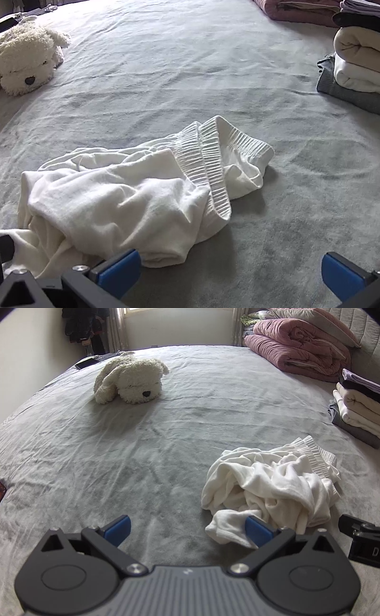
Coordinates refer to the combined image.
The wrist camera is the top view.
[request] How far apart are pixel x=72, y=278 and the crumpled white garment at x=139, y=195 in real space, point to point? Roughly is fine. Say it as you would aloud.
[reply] five inches
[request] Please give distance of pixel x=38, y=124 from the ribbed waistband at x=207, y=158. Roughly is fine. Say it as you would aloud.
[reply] eleven inches
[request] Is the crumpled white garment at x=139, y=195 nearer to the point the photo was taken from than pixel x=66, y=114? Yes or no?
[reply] yes
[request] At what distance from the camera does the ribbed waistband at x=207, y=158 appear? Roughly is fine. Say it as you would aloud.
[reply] ten inches
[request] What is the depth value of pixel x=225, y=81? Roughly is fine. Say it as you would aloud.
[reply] seventeen inches
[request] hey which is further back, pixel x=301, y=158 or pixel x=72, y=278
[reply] pixel x=301, y=158
